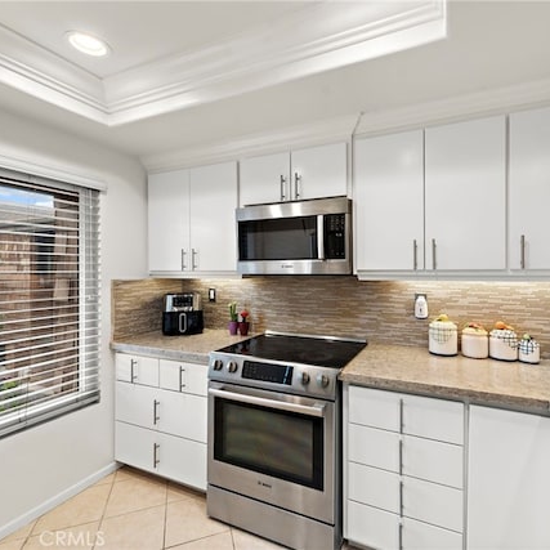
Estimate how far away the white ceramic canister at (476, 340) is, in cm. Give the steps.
Opposite edges: (473, 325), (473, 358)
Actual size ≈ 18.4 cm
Size in the image = 358 - 325 = 33 px
Focal length ≈ 350 px
Distance from the camera = focal length · actual size / size in the image = 350 · 18.4 / 33 = 195.2 cm
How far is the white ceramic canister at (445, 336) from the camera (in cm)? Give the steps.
Opposite edges: (443, 321), (443, 356)
Actual size ≈ 20.1 cm
Size in the image = 356 - 321 = 35 px
Distance from the camera = focal length · actual size / size in the image = 350 · 20.1 / 35 = 201.0 cm
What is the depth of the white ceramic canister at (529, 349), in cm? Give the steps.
Opposite edges: (527, 335), (527, 363)
Actual size ≈ 14.8 cm
Size in the image = 363 - 335 = 28 px
Distance from the camera = focal length · actual size / size in the image = 350 · 14.8 / 28 = 185.0 cm
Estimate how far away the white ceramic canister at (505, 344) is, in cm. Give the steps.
Opposite edges: (508, 328), (508, 361)
Actual size ≈ 17.9 cm
Size in the image = 361 - 328 = 33 px
Distance from the camera = focal length · actual size / size in the image = 350 · 17.9 / 33 = 189.8 cm
